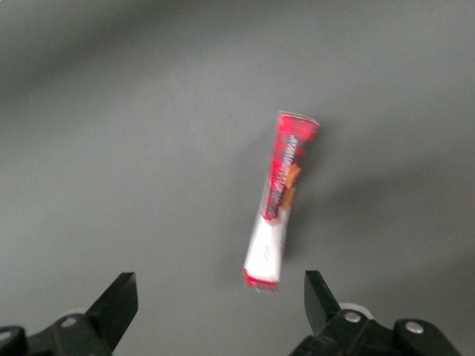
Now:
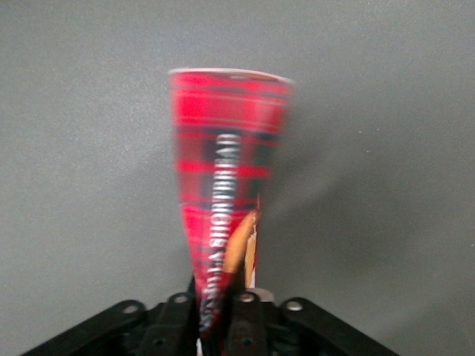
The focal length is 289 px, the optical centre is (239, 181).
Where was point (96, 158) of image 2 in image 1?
[224, 142]
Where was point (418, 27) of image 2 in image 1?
[394, 88]
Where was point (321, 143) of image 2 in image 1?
[338, 144]
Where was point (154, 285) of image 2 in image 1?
[243, 209]
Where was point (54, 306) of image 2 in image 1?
[193, 214]
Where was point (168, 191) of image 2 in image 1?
[257, 161]
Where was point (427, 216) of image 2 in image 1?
[394, 188]
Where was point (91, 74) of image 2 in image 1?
[228, 102]
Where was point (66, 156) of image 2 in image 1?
[210, 140]
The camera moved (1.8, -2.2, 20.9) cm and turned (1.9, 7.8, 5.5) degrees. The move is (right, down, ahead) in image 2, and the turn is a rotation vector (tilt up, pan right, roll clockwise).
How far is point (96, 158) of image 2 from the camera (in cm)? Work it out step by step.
Match in image 1: (224, 142)
Lens distortion: small
Corrected for the turn = (224, 142) rotated by (-1.9, -7.8, -5.5) degrees = (181, 155)
Parallax in x = 181 - 96 = 85 px
Pixels from centre = 181 - 239 = -58 px
Depth = (focal length * move right - pixels from centre * move ahead) / parallax = (289 * 1.8 - (-58) * 20.9) / 85 = (520.2 - (-1212.2)) / 85 = 1732.4 / 85 = 20.4 cm
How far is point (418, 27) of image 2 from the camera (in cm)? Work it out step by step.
Match in image 1: (394, 88)
Lens distortion: small
Corrected for the turn = (394, 88) rotated by (-1.9, -7.8, -5.5) degrees = (337, 92)
Parallax in x = 337 - 418 = -81 px
Pixels from centre = 337 - 239 = 98 px
Depth = (focal length * move right - pixels from centre * move ahead) / parallax = (289 * 1.8 - 98 * 20.9) / (-81) = (520.2 - 2048.2) / (-81) = -1528 / (-81) = 18.9 cm
